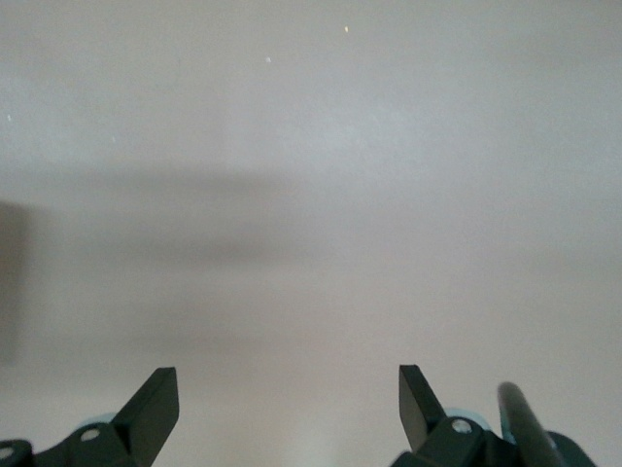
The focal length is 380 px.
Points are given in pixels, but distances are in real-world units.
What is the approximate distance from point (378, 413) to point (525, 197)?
422mm

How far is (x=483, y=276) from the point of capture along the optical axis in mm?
591

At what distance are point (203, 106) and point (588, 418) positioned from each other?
82.0cm

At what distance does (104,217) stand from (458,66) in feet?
1.808

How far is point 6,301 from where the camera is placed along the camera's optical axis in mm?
566

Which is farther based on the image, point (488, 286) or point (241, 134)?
point (488, 286)

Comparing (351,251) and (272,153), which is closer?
(272,153)

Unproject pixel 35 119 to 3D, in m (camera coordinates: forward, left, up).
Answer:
(0.514, 0.384, 0.160)

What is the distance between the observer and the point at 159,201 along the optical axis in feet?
1.790

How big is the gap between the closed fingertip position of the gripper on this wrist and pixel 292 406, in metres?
0.514

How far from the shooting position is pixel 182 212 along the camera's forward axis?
550 millimetres

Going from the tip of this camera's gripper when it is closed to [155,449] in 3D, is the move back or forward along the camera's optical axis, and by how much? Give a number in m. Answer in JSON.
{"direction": "back", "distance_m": 0.035}

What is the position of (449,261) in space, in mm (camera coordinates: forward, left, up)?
(583, -211, -41)

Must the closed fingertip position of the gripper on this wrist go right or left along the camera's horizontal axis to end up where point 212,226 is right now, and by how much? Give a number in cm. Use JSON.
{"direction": "left", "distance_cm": 13.9}

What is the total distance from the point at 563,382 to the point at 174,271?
671 millimetres

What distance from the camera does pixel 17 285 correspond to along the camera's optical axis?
56.2 cm

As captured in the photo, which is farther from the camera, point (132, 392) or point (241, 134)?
point (132, 392)

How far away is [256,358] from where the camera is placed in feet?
1.980

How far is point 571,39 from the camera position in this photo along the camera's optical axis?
0.522 meters

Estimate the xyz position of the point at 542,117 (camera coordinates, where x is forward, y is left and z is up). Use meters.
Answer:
(0.543, -0.334, 0.171)

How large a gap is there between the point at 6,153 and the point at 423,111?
23.23 inches

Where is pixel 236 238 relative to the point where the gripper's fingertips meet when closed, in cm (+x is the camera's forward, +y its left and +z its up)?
(39.8, 10.4, 5.4)

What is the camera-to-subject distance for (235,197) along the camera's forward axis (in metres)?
0.549

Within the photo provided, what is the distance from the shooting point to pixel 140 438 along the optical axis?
0.386 ft

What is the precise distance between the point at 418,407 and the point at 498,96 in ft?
1.768
